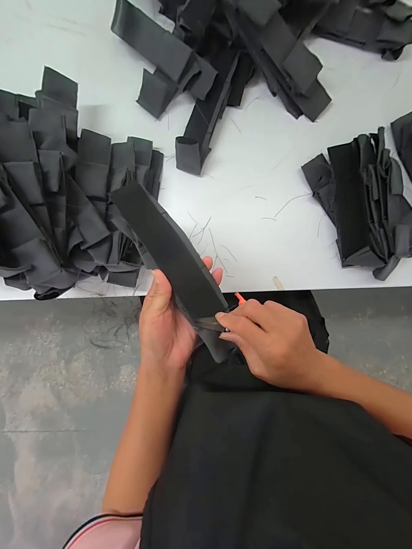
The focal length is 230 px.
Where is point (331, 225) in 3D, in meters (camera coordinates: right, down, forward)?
(0.213, -0.084, 0.384)

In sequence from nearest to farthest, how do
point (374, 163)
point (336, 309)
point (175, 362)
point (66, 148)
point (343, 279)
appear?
point (175, 362), point (66, 148), point (374, 163), point (343, 279), point (336, 309)

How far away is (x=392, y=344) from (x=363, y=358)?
172 mm

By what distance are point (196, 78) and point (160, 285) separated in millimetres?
346

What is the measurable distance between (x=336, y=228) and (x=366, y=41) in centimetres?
31.1

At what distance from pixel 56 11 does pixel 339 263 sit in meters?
0.668

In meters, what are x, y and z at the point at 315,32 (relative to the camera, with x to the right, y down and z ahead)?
(0.180, -0.396, 0.370)

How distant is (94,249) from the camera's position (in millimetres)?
328

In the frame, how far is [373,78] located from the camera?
385 mm

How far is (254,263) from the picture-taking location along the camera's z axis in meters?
0.400

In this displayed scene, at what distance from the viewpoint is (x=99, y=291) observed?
1.369ft

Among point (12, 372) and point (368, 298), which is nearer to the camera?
point (368, 298)

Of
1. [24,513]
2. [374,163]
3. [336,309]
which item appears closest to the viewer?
[374,163]

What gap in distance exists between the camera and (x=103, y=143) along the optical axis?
349 millimetres

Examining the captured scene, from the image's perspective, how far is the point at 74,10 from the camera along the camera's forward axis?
398mm

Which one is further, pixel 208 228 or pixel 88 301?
pixel 88 301

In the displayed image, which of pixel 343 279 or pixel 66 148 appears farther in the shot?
pixel 343 279

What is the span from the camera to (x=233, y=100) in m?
0.384

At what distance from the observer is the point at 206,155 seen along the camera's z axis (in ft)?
1.260

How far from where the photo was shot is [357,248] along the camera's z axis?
371 mm

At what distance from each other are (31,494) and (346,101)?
7.930 ft

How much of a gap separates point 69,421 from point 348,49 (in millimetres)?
1872

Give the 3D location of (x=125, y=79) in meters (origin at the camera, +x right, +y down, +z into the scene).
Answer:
(-0.142, -0.343, 0.396)
